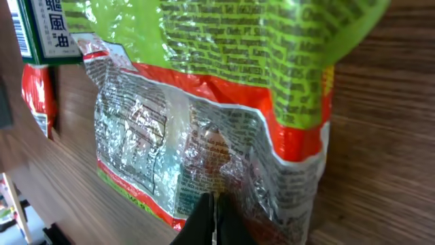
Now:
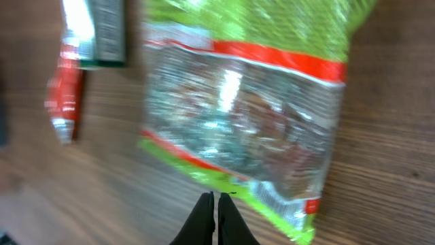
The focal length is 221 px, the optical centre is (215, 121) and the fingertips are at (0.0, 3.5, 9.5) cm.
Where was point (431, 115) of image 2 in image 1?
out of view
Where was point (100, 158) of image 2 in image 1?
[79, 156]
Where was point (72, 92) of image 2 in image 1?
[41, 86]
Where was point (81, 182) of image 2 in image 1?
[68, 173]
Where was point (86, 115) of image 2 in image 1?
[62, 109]
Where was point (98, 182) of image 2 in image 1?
[80, 177]
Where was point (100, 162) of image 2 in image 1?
[79, 159]
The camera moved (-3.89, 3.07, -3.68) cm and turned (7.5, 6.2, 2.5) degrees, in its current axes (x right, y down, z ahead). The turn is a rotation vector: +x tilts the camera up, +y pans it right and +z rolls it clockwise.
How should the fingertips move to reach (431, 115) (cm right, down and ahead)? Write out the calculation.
Match in image 1: out of view, so can't triangulate
Depth ≈ 10.3 cm
Right of the camera = (x − centre x) × depth / focal length = (431 − 215) × 10.3 / 221 = 10.1 cm
Down from the camera = (y − centre y) × depth / focal length = (115 − 121) × 10.3 / 221 = -0.3 cm
From the fingertips = (right, down, depth) − fingertips = (10.1, -0.3, 10.3) − (0.0, 3.5, 9.5) = (10.1, -3.8, 0.8) cm
Between the fingers? no
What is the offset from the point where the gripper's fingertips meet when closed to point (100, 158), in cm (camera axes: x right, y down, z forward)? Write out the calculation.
Match in image 1: (79, 156)
Lens distortion: small
With the camera's turn undone = (79, 156) rotated by (-7.5, -6.2, -2.5) degrees = (41, 198)
Parallax in x = 41 − 100 = -59 px
Pixels from centre = 41 − 215 = -174 px
Depth = (focal length × move right − pixels from centre × move ahead) / parallax = (221 × (-3.89) − (-174) × (-3.68)) / (-59) = (-859.69 − 640.32) / (-59) = -1500.01 / (-59) = 25.4 cm
Right of the camera = (x − centre x) × depth / focal length = (100 − 215) × 25.4 / 221 = -13.2 cm
Down from the camera = (y − centre y) × depth / focal length = (158 − 121) × 25.4 / 221 = 4.3 cm
From the fingertips = (right, down, depth) − fingertips = (-13.2, 4.3, 25.4) − (0.0, 3.5, 9.5) = (-13.2, 0.8, 15.9) cm
Between the fingers? no
